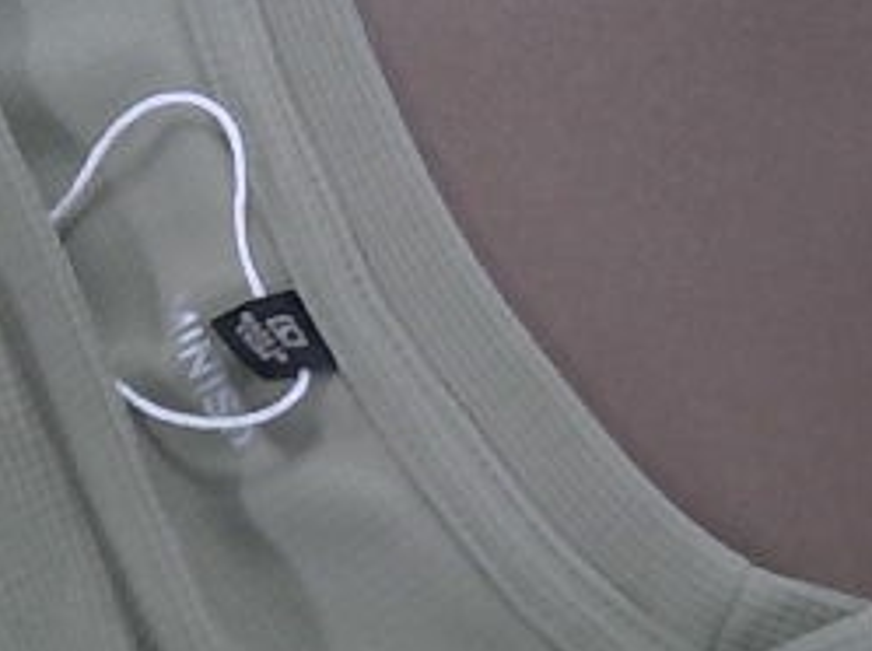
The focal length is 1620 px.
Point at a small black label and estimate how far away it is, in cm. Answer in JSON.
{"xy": [271, 334], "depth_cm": 24.0}
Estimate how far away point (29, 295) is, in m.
0.247
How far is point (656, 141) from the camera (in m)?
0.243
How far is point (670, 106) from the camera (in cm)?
24.4
